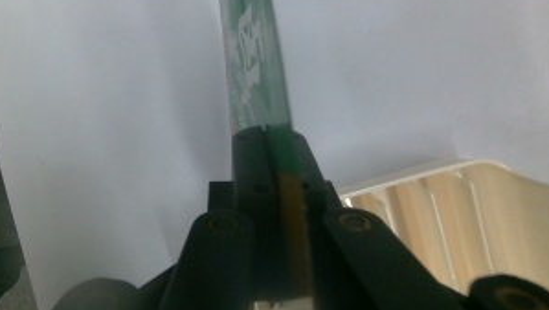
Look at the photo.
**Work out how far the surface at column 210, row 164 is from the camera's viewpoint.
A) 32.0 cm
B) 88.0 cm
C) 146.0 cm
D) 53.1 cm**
A

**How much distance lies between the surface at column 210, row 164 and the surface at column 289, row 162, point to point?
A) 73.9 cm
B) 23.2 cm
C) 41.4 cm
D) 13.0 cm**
B

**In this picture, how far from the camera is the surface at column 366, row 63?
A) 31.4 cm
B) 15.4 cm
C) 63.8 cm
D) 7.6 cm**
A

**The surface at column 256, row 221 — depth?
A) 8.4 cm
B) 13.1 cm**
A

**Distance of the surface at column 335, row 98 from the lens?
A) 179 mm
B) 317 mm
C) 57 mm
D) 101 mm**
B

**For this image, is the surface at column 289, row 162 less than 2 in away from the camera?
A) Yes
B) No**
B

